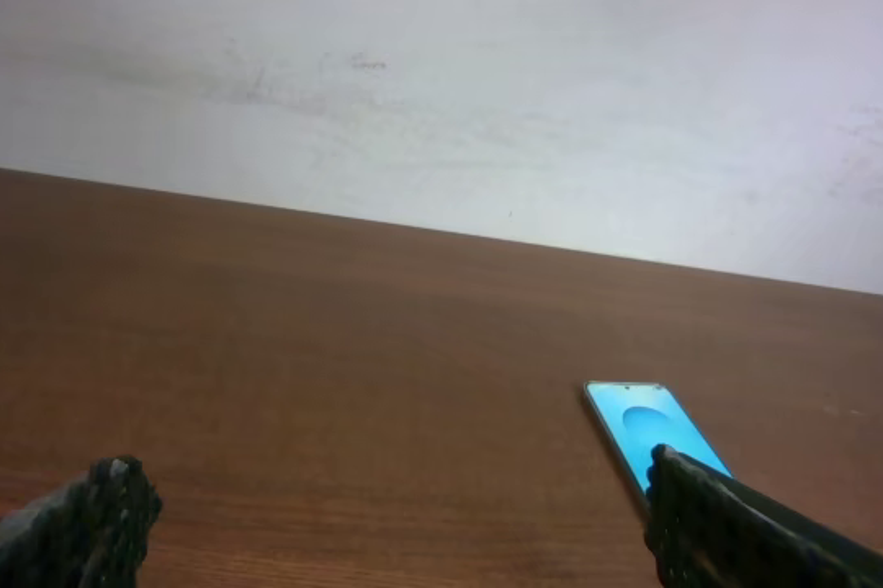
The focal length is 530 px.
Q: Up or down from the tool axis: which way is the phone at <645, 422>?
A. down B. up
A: A
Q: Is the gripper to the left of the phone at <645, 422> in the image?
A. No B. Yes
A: B
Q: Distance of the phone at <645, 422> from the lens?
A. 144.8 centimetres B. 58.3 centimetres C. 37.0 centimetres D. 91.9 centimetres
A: C
